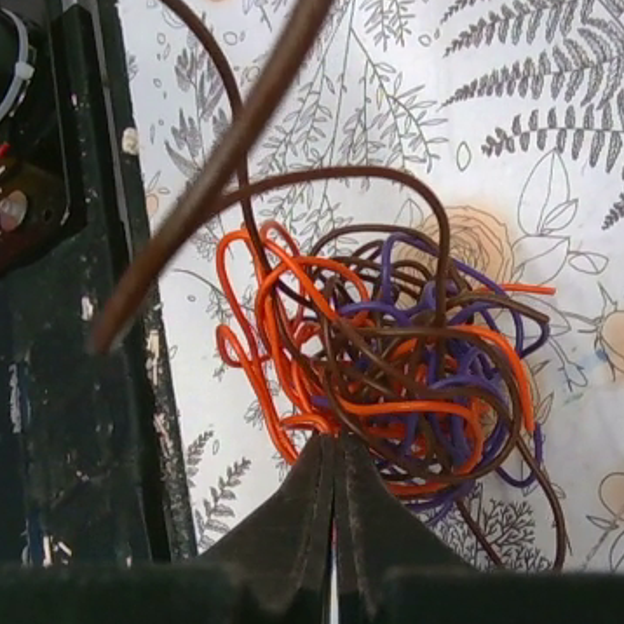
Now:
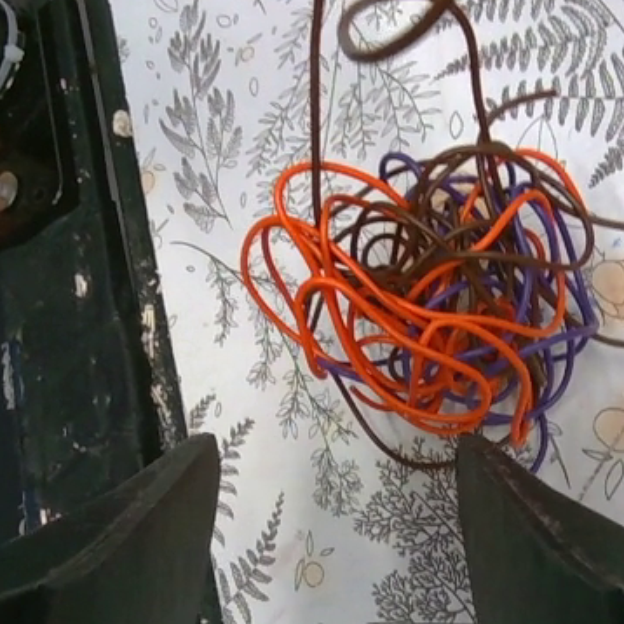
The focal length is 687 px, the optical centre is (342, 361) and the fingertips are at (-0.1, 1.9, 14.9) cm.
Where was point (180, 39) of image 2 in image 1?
[187, 56]
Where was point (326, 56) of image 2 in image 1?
[332, 78]
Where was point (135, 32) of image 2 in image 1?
[143, 48]
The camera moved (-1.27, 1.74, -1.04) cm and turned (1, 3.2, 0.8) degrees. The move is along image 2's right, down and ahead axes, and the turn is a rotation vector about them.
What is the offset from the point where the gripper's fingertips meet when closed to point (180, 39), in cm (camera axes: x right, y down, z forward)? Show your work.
Same point in image 1: (187, 56)
Lens distortion: small
With the camera's turn undone = (187, 56) rotated by (-1, -3.2, -0.8) degrees = (143, 68)
Parallax in x = 143 - 180 = -37 px
Pixels from centre = 143 - 342 = -199 px
Depth = (focal length × move right - pixels from centre × move ahead) / parallax = (687 × (-1.27) - (-199) × (-1.04)) / (-37) = (-872.49 - 206.96) / (-37) = -1079.45 / (-37) = 29.2 cm
Right of the camera = (x - centre x) × depth / focal length = (180 - 342) × 29.2 / 687 = -6.9 cm
Down from the camera = (y - centre y) × depth / focal length = (39 - 361) × 29.2 / 687 = -13.7 cm
Offset = (right, down, depth) - fingertips = (-6.9, -13.7, 29.2) - (-0.1, 1.9, 14.9) = (-6.8, -15.6, 14.3) cm
Between the fingers? no
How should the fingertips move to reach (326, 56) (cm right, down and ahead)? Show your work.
Same point in image 1: (332, 78)
Lens distortion: small
With the camera's turn undone = (332, 78) rotated by (-1, -3.2, -0.8) degrees = (290, 92)
Parallax in x = 290 - 326 = -36 px
Pixels from centre = 290 - 342 = -52 px
Depth = (focal length × move right - pixels from centre × move ahead) / parallax = (687 × (-1.27) - (-52) × (-1.04)) / (-36) = (-872.49 - 54.08) / (-36) = -926.57 / (-36) = 25.7 cm
Right of the camera = (x - centre x) × depth / focal length = (326 - 342) × 25.7 / 687 = -0.6 cm
Down from the camera = (y - centre y) × depth / focal length = (56 - 361) × 25.7 / 687 = -11.4 cm
Offset = (right, down, depth) - fingertips = (-0.6, -11.4, 25.7) - (-0.1, 1.9, 14.9) = (-0.5, -13.3, 10.8) cm
Between the fingers? no
